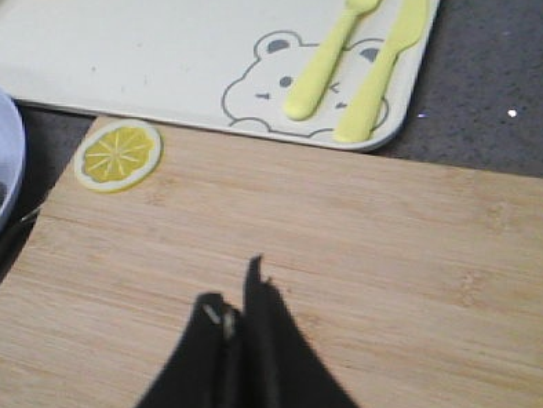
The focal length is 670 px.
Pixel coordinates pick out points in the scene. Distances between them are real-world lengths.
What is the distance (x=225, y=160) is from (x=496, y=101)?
0.171 m

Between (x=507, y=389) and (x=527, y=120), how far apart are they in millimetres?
171

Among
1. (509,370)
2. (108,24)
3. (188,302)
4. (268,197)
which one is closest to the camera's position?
(509,370)

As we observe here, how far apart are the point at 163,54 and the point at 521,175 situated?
0.879 ft

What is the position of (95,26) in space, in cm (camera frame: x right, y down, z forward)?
(-14.2, -14.3, 53.3)

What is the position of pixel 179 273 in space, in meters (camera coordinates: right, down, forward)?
(-0.050, 0.038, 0.368)

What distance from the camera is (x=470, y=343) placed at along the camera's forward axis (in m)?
0.322

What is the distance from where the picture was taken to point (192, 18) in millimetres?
515

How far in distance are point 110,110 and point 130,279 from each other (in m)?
0.134

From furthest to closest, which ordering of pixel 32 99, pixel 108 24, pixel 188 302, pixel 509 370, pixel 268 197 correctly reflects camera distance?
pixel 108 24
pixel 32 99
pixel 268 197
pixel 188 302
pixel 509 370

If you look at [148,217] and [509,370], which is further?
[148,217]

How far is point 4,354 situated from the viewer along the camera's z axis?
36.2 cm

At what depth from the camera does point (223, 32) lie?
0.497m

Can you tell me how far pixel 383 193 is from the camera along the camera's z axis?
37.4cm

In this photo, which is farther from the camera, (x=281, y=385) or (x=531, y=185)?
(x=531, y=185)

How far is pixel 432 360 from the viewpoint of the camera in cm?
32.0

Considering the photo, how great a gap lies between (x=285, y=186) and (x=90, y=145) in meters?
0.135

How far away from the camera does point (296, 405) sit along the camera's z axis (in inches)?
3.17

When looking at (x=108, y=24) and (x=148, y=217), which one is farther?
(x=108, y=24)

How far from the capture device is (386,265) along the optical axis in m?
0.350

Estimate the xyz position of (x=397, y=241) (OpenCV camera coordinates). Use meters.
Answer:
(0.065, 0.019, 0.356)

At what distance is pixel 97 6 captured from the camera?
550 millimetres

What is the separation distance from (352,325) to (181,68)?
0.240 metres
